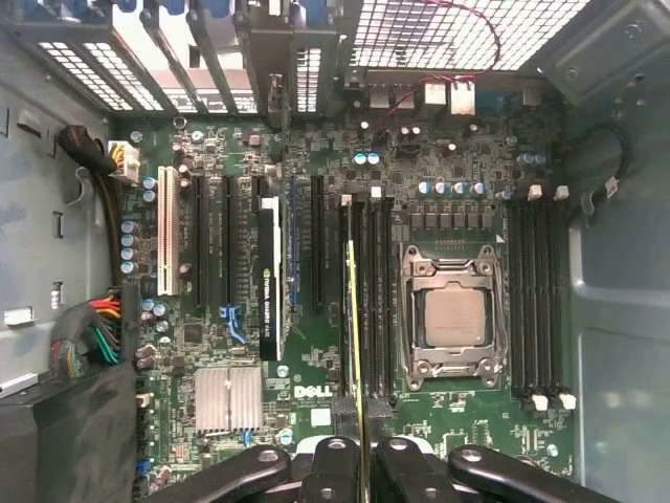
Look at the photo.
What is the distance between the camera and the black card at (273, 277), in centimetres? 22.2 cm.
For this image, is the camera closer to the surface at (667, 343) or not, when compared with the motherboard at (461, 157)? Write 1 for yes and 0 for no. 1
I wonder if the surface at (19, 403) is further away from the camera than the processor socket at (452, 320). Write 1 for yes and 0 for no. 0
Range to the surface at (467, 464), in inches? 3.7 in.
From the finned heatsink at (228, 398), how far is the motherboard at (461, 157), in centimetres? 23.6 cm.
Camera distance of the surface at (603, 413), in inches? 10.8 in.
